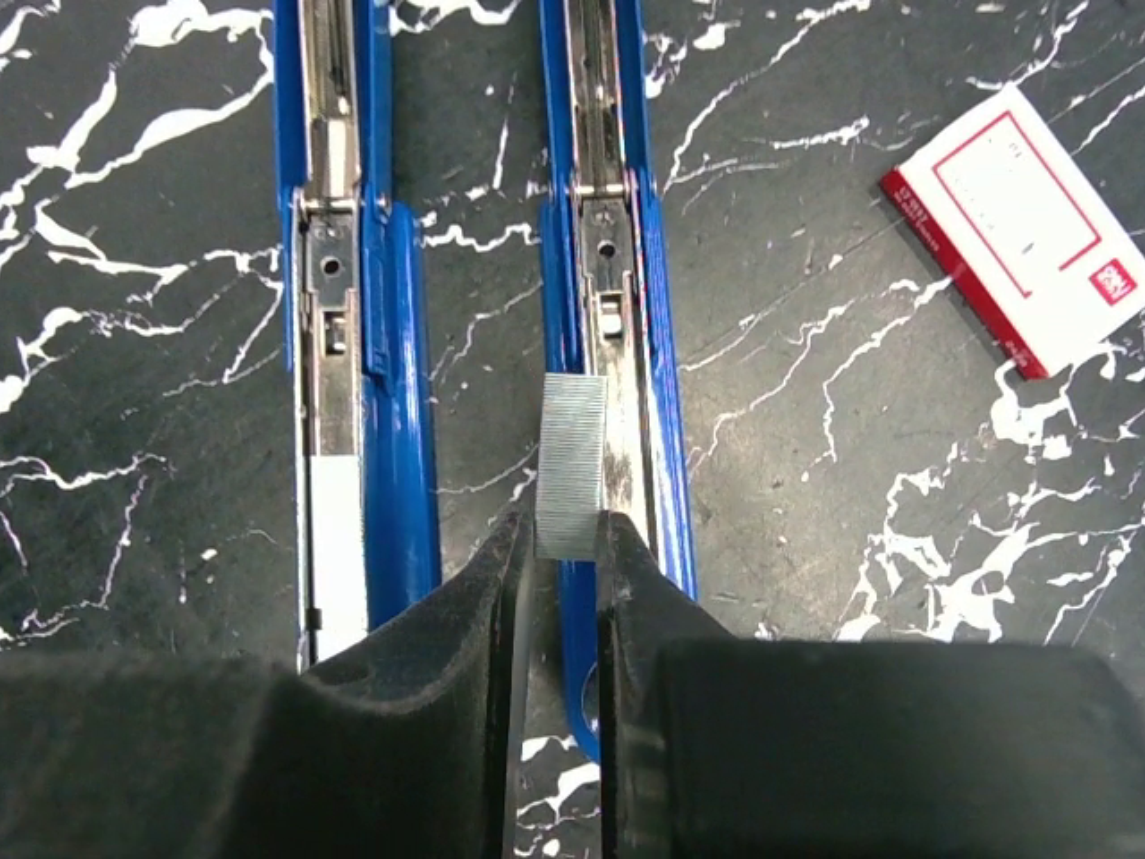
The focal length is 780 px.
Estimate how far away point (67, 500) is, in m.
0.205
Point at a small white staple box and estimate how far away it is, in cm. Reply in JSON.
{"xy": [1002, 206], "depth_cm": 20.0}
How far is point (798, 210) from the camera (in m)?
0.210
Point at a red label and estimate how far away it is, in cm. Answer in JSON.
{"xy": [1113, 281], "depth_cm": 20.0}
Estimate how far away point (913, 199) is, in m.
0.202
